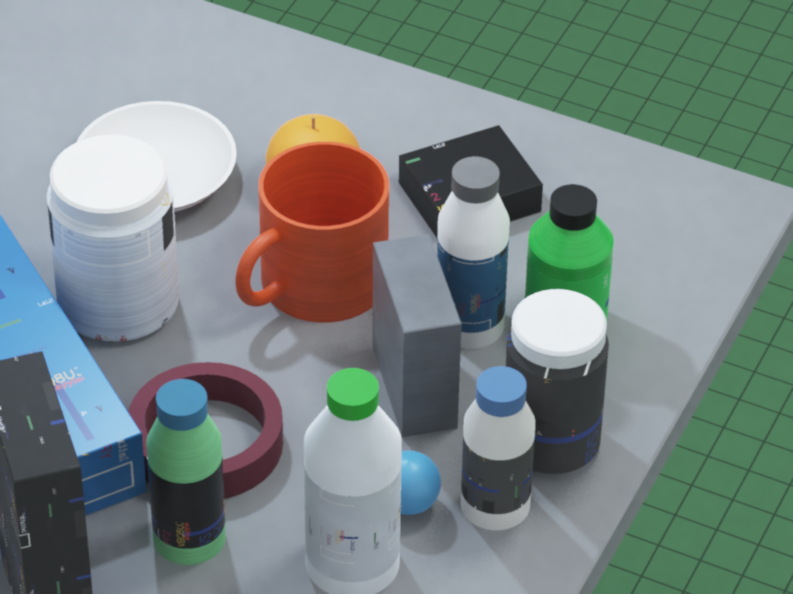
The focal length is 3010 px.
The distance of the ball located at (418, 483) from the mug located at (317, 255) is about 0.2 metres.
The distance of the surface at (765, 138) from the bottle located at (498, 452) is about 1.4 metres.
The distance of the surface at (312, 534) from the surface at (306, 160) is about 0.3 metres.
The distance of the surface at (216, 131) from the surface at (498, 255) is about 0.3 metres.
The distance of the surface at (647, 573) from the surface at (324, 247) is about 0.9 metres.
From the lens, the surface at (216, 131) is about 2.1 metres away.
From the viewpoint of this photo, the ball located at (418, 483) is 1.8 metres away.
